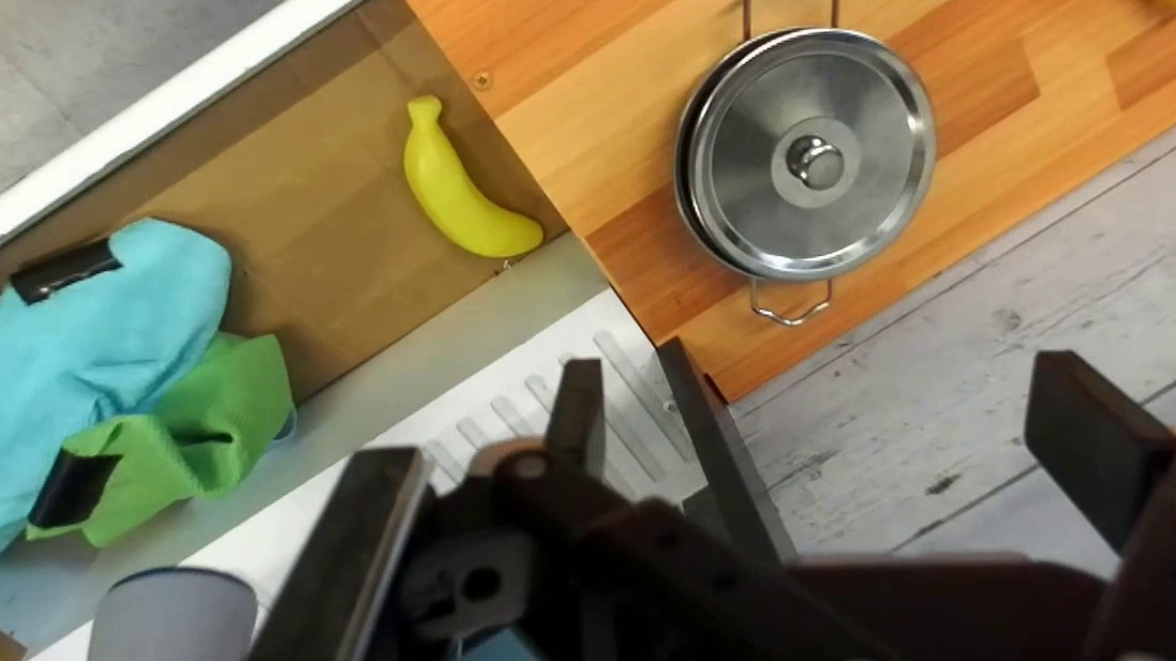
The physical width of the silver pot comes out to 9.6cm.
